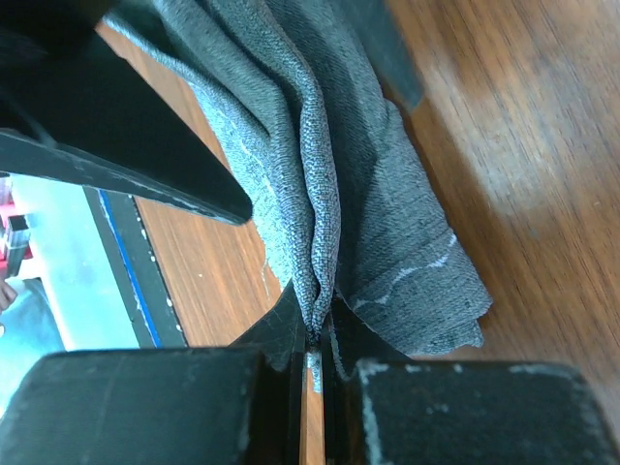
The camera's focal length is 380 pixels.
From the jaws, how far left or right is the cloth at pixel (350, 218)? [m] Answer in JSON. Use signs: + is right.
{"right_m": 0.013}
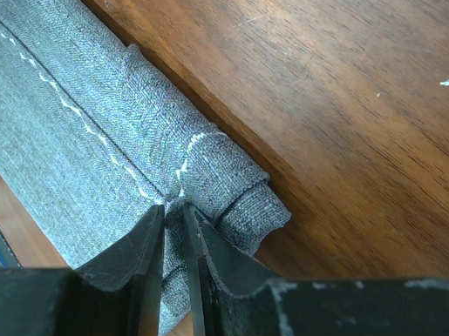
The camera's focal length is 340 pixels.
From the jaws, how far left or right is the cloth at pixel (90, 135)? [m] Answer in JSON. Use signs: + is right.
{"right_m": -0.047}
